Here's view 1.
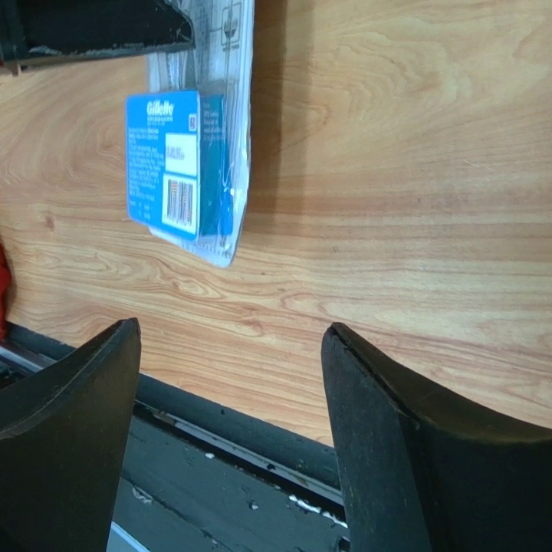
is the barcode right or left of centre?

left

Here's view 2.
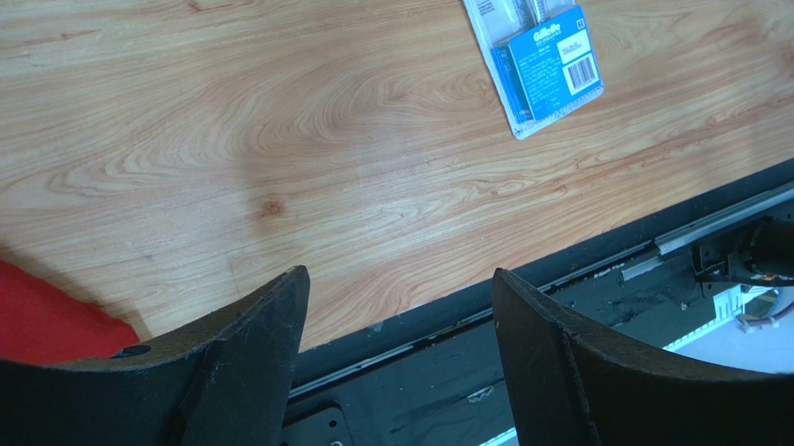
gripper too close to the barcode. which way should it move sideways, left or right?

left

